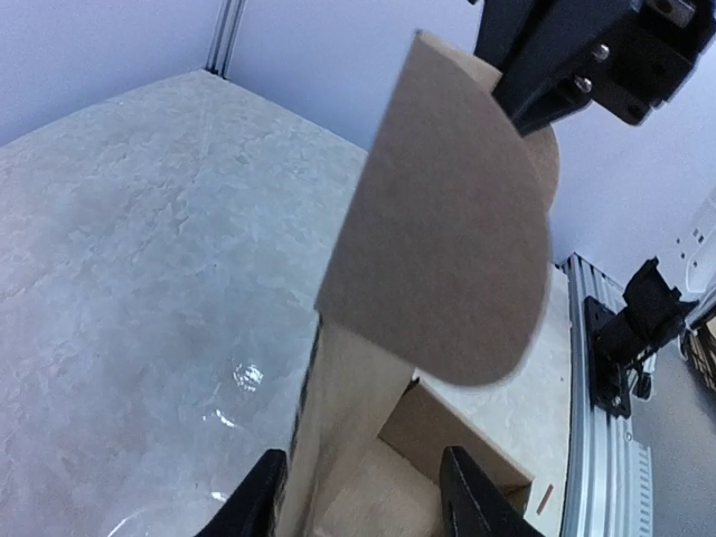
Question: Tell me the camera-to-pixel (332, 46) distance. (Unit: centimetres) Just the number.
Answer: 56.7

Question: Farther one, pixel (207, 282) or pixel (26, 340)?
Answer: pixel (207, 282)

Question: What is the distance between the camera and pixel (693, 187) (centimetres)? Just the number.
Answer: 47.3

